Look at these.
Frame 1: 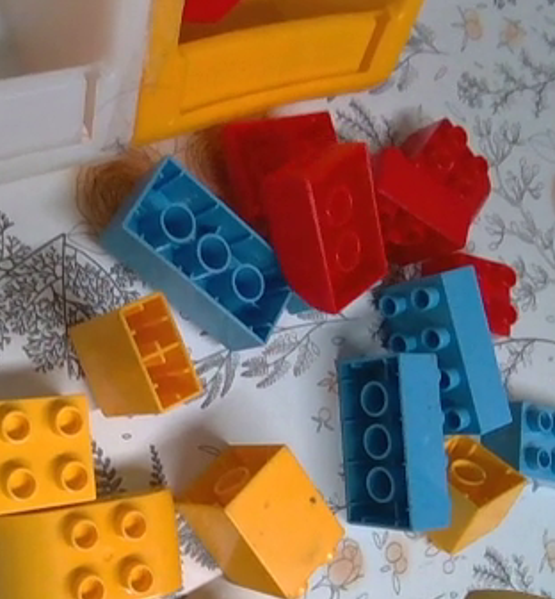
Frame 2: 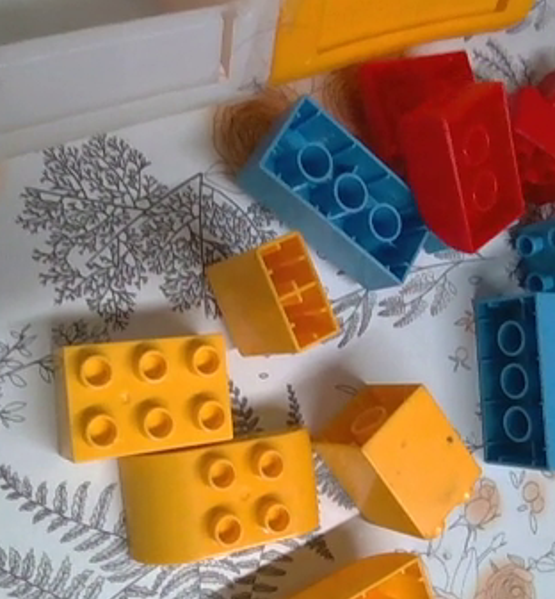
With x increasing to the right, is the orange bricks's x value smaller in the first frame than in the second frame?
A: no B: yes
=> B
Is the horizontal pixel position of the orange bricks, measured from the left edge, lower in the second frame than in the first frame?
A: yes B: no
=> B
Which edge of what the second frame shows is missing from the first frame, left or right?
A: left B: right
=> A
